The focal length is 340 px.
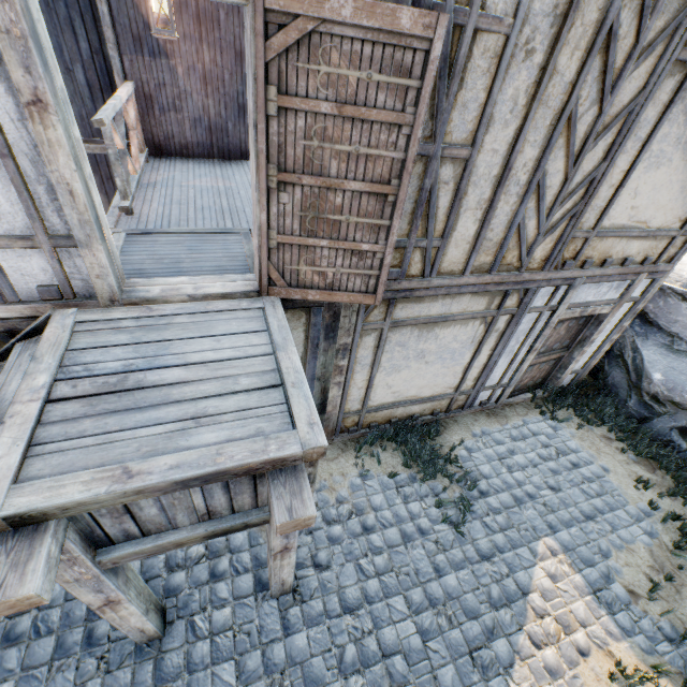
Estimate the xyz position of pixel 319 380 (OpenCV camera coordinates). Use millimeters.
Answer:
(-325, 498, 4617)

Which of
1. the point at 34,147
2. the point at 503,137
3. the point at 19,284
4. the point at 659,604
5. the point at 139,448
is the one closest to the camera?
the point at 139,448

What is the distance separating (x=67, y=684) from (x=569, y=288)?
7520mm

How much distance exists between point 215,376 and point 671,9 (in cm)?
496

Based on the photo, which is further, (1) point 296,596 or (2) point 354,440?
(2) point 354,440

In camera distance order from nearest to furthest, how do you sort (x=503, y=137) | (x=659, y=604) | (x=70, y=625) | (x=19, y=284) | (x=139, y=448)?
(x=139, y=448), (x=19, y=284), (x=503, y=137), (x=70, y=625), (x=659, y=604)

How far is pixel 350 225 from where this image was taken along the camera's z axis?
2994mm

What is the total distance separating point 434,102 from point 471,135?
1.70 feet

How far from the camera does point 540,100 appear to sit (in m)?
3.14

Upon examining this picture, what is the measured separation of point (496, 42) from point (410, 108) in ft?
3.44

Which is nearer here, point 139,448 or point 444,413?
point 139,448

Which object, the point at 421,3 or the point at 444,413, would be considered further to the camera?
the point at 444,413

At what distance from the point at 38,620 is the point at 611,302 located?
28.8 feet

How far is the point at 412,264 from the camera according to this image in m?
3.91

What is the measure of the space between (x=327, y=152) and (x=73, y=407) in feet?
8.23

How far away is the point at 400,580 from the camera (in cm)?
439

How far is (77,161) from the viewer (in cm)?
240

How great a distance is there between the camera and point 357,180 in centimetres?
276

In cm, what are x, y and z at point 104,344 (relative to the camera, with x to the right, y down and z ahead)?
(-187, 0, 269)

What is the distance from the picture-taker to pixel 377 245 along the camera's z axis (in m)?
3.13

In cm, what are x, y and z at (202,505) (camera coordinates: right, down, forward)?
(-97, 111, 236)

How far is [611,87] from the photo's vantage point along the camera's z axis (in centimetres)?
327

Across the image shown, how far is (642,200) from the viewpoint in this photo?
4.40 metres
